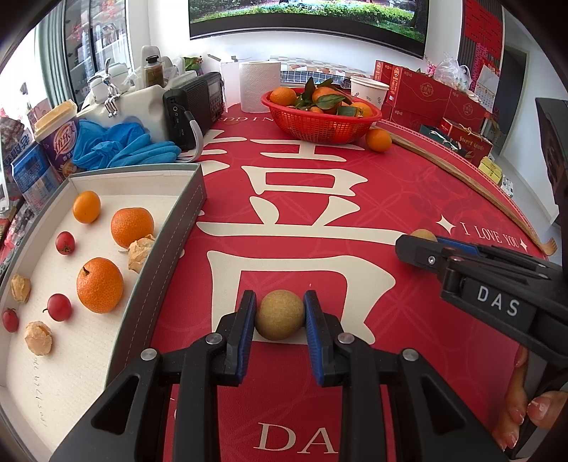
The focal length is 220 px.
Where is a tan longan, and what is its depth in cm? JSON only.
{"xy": [279, 315], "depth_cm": 10.2}
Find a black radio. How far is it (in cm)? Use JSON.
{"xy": [194, 107], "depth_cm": 22.4}
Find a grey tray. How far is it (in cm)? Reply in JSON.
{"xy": [170, 245], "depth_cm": 13.1}
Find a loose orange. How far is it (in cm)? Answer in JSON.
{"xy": [378, 139], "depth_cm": 23.9}
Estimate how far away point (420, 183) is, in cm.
22.1
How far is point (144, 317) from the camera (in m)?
0.102
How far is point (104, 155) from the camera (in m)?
0.195
